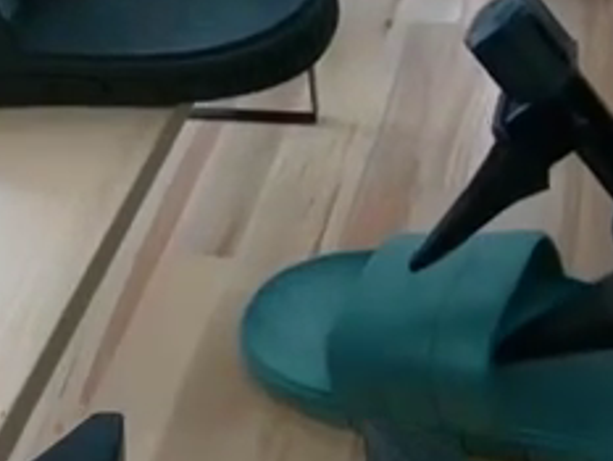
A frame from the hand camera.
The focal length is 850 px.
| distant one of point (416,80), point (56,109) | point (416,80) |
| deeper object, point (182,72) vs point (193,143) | point (193,143) |
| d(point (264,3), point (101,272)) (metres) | 0.123 |
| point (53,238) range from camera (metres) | 0.303 |
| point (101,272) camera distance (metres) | 0.299 |
